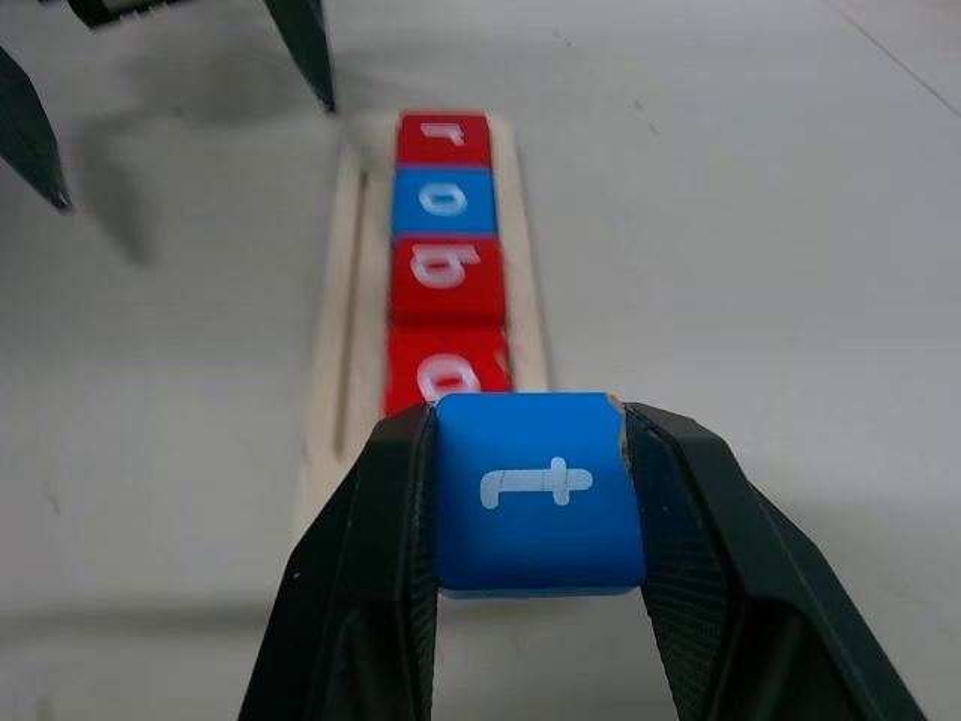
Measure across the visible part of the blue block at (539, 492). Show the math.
Actual size ≈ 3.1 cm
Endpoints: (538, 394), (541, 596)
Size in the image = sqrt((541 - 538)^2 + (596 - 394)^2) = 202 px
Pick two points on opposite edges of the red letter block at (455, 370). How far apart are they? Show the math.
Actual size ≈ 3.0 cm
Endpoints: (388, 370), (506, 370)
Size in the image = 506 - 388 = 118 px
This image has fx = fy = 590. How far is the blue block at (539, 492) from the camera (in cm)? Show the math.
Depth = focal length * actual size / size in the image = 590 * 3.1 / 202 = 9.1 cm
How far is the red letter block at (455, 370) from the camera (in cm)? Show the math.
Depth = focal length * actual size / size in the image = 590 * 3.0 / 118 = 15.0 cm
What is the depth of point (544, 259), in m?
0.182
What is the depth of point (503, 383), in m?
0.146
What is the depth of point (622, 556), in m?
0.082
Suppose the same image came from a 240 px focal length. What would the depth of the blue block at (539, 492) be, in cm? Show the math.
Depth = focal length * actual size / size in the image = 240 * 3.1 / 202 = 3.7 cm
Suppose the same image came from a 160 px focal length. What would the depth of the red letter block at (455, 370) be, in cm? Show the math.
Depth = focal length * actual size / size in the image = 160 * 3.0 / 118 = 4.1 cm
